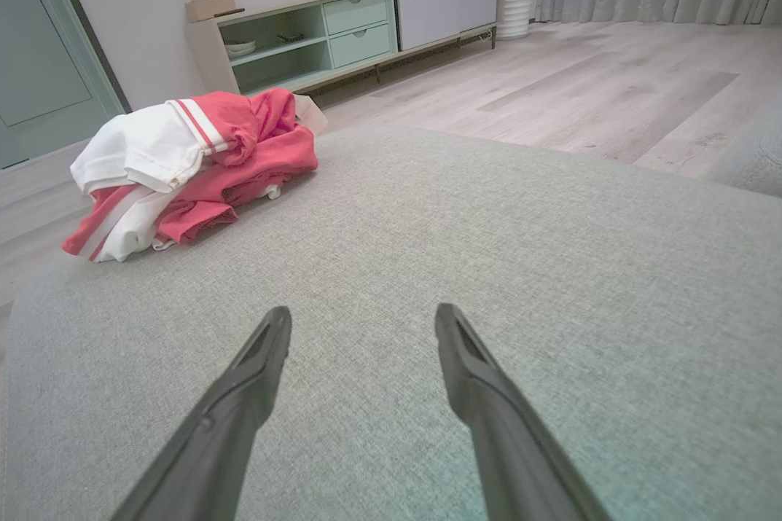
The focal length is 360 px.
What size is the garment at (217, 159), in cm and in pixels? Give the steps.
Physical size ≈ 19.3 cm
Opposite edges: (93, 196), (309, 132)
Size in pixels = √((309 − 93)² + (196 − 132)²) = 225 px
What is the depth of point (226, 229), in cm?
29.7
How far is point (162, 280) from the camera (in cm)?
26.2
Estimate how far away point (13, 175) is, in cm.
217.8
